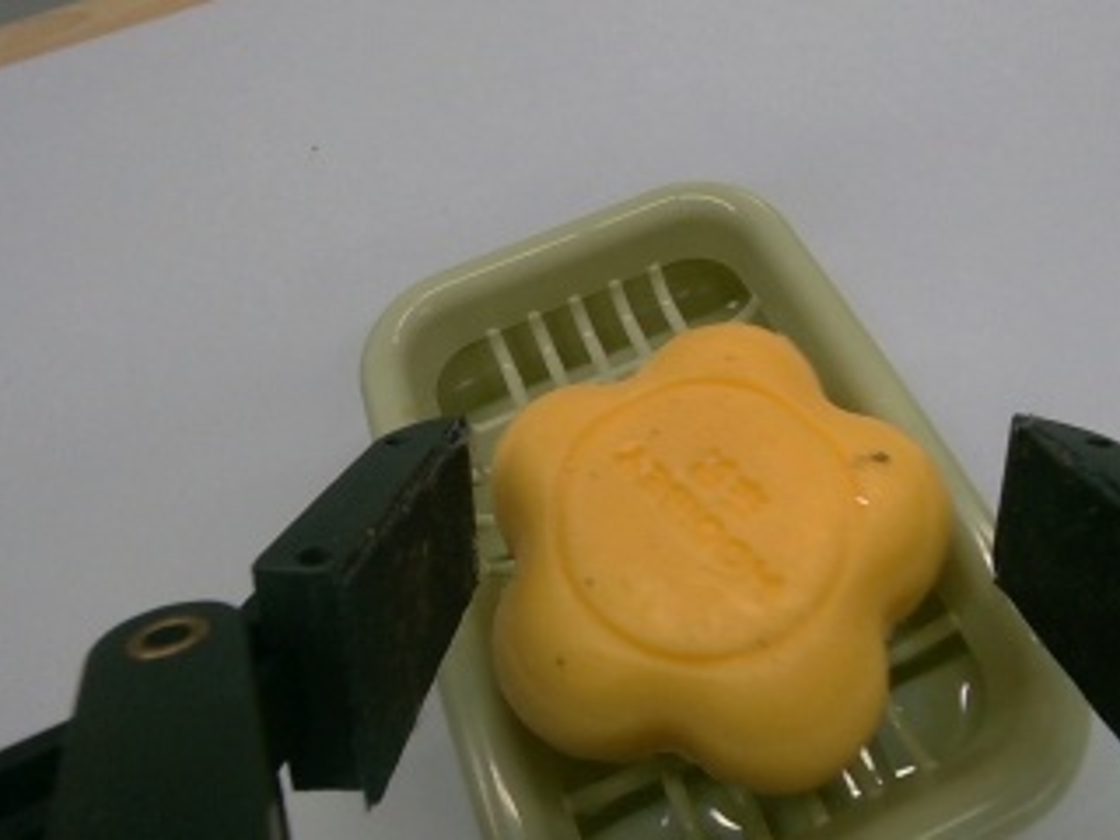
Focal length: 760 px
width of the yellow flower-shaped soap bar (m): 0.057
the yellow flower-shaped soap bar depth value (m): 0.096
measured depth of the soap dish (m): 0.154
